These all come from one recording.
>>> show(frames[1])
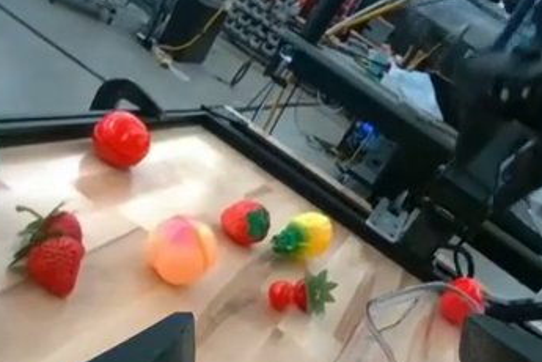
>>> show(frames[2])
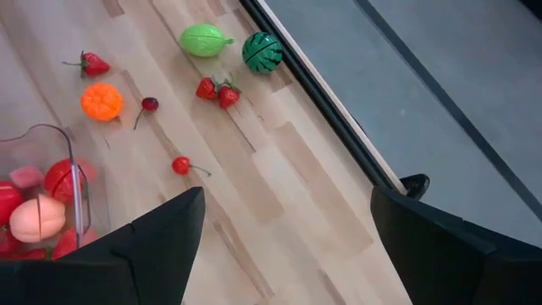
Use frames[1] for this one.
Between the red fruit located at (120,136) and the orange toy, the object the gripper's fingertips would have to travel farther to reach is the red fruit.
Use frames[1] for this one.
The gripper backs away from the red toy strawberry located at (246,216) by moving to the right.
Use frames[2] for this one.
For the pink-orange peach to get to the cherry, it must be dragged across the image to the right.
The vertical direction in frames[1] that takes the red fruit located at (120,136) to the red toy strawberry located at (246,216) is down.
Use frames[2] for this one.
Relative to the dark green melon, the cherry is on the left in the image.
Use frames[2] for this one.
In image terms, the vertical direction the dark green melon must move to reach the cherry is down.
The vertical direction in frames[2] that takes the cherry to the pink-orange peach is down.
